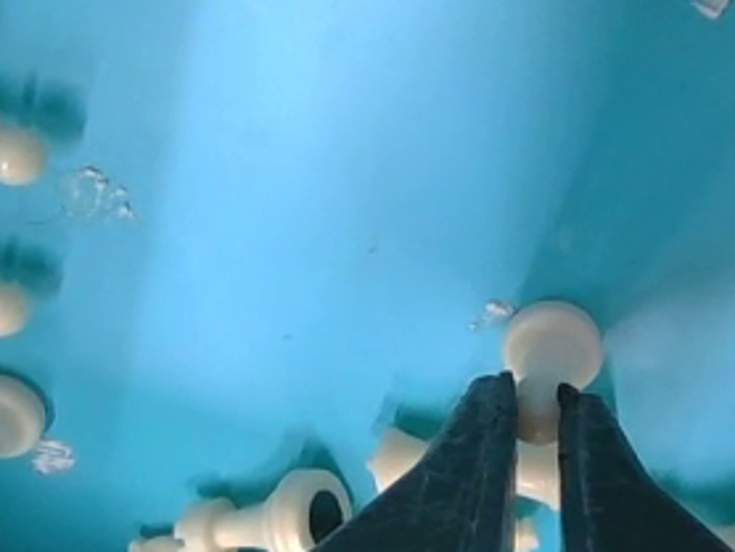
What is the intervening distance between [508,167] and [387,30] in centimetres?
2.5

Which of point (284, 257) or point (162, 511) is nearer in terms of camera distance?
point (284, 257)

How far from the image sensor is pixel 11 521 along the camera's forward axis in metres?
0.206

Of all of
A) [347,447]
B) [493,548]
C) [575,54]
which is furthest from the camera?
[347,447]

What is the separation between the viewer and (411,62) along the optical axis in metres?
0.143

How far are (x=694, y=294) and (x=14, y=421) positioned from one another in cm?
11.4

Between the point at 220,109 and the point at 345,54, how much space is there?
0.81 inches

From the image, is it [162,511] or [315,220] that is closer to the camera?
[315,220]

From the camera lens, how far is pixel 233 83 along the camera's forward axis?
0.493ft

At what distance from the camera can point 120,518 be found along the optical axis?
200 millimetres

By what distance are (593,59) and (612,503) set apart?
0.066 meters

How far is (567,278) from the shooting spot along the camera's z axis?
0.507 ft

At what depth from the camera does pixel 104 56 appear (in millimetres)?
153

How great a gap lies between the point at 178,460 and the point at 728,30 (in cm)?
11.9

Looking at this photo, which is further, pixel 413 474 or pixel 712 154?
pixel 712 154

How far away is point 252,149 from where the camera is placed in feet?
0.509

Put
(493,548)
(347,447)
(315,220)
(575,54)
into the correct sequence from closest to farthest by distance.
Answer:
(493,548), (575,54), (315,220), (347,447)

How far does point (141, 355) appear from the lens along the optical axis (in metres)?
0.179

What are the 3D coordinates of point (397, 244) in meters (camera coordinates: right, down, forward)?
(0.005, -0.005, 0.158)

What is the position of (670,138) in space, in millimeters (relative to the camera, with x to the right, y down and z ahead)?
(42, -19, 140)

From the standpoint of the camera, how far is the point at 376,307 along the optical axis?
165 millimetres

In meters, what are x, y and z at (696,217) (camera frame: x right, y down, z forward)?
(0.048, -0.009, 0.145)
